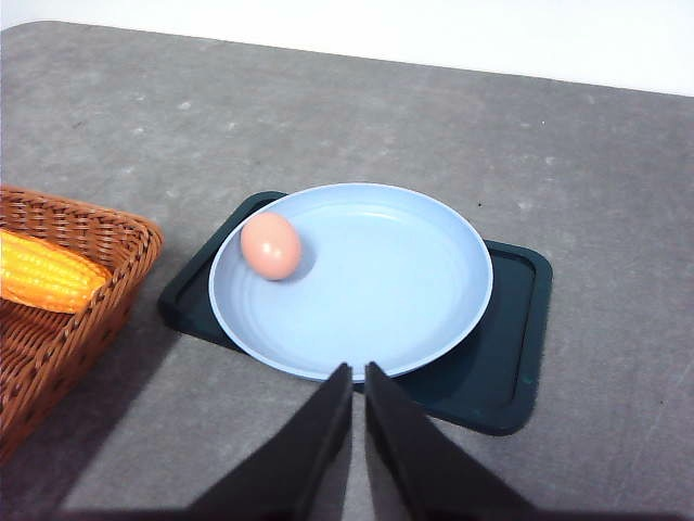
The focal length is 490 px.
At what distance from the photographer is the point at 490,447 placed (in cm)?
28.7

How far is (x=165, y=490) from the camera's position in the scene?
27.1 cm

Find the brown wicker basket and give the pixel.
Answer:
[65, 319]

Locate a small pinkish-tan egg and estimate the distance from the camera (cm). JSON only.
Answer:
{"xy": [270, 245], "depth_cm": 35.0}

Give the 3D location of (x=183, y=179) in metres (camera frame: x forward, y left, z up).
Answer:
(0.489, 0.171, 0.079)

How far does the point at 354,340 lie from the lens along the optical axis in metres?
0.335

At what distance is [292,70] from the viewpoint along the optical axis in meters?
0.676

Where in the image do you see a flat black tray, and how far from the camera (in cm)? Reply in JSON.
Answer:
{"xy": [499, 358], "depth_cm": 32.5}

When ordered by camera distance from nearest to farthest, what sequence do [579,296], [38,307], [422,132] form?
[38,307], [579,296], [422,132]

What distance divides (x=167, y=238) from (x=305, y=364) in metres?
0.190

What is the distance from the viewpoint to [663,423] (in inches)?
11.64

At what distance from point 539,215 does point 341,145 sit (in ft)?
0.719

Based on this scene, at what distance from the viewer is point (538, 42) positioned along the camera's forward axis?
0.620 metres

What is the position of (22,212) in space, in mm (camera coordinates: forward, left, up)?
(372, 252, 36)

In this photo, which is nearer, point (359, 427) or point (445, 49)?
point (359, 427)

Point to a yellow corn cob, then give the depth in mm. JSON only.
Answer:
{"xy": [43, 271], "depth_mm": 328}

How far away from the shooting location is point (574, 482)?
0.272 m

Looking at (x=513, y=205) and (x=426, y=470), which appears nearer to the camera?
(x=426, y=470)

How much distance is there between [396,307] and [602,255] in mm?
182

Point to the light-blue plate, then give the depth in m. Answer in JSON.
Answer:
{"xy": [390, 282], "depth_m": 0.371}

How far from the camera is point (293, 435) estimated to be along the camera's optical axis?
86mm

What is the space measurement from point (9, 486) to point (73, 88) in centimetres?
54.0
